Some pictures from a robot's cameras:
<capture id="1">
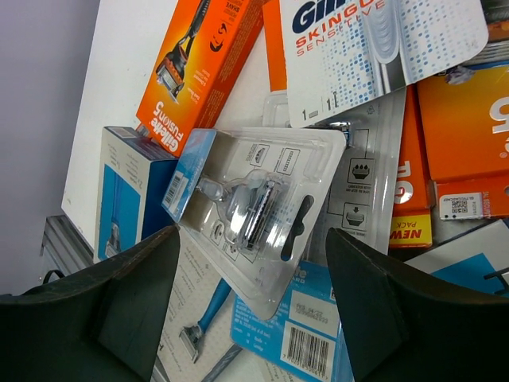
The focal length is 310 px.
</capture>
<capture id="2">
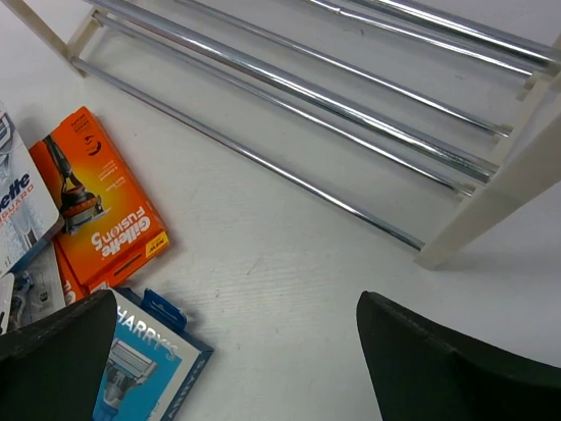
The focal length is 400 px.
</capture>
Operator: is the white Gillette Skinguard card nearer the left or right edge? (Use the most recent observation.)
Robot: Left.
